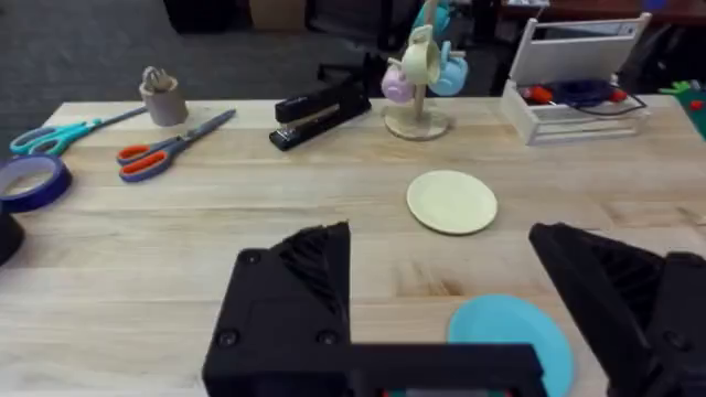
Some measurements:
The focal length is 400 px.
Q1. How far back from the cream plate at (452,203) is pixel (524,117) along the optical axis?
A. 5.9cm B. 8.8cm
A1. B

Q2. What's the z-distance of pixel (357,58) from the camera?
A. 561.3cm B. 271.4cm
A2. B

Q3. What's the depth to pixel (487,222)?
A. 34.7cm B. 49.4cm
A3. B

Q4. Please identify which of pixel (676,210) and pixel (157,22) is nearest the camera.
A. pixel (157,22) B. pixel (676,210)
A4. B

Q5. Taking depth into account, what's the distance between pixel (362,318) and the cream plate at (452,203)?
A. 12.0cm B. 20.2cm
A5. B

Q6. What's the camera's distance to pixel (698,213)?
A. 51.3cm B. 76.2cm
A6. A

Q7. Quick one: depth of pixel (362,318)?
A. 83.1cm B. 20.6cm C. 10.3cm D. 41.4cm
A7. D

Q8. Using depth, how far is pixel (157,22) from pixel (524,117)?
A. 528.1cm B. 220.0cm C. 340.8cm
A8. C

